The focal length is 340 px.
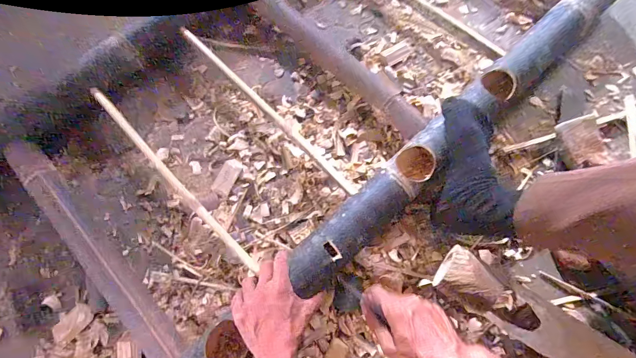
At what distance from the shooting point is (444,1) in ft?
2.37

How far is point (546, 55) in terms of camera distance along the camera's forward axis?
65.1cm

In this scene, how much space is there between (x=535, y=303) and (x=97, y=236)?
0.68 metres

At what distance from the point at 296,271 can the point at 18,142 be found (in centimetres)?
51.3

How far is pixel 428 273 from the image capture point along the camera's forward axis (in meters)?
0.55

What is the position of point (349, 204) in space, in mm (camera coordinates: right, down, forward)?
(48, 38, 517)

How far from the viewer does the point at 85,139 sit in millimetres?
607

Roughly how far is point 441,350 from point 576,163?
1.315ft

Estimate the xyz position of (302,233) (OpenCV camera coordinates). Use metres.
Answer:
(-0.027, 0.093, 0.573)

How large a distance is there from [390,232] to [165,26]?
22.64 inches

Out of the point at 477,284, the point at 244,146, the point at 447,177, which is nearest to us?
the point at 477,284

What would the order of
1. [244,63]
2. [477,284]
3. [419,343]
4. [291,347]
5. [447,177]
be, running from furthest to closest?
[244,63]
[447,177]
[477,284]
[291,347]
[419,343]

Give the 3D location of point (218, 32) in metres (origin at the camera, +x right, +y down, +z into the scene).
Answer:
(-0.200, -0.293, 0.680)

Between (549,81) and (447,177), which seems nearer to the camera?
(447,177)

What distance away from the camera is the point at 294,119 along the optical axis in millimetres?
633

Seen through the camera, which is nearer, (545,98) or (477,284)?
(477,284)

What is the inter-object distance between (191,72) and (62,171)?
11.39 inches

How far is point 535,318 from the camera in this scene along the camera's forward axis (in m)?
0.49

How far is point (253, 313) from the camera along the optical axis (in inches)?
17.38

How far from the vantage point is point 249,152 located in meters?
0.61

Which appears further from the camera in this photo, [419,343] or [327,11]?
[327,11]

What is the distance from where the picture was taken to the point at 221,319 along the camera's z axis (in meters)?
0.52

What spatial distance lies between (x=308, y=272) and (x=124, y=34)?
550mm
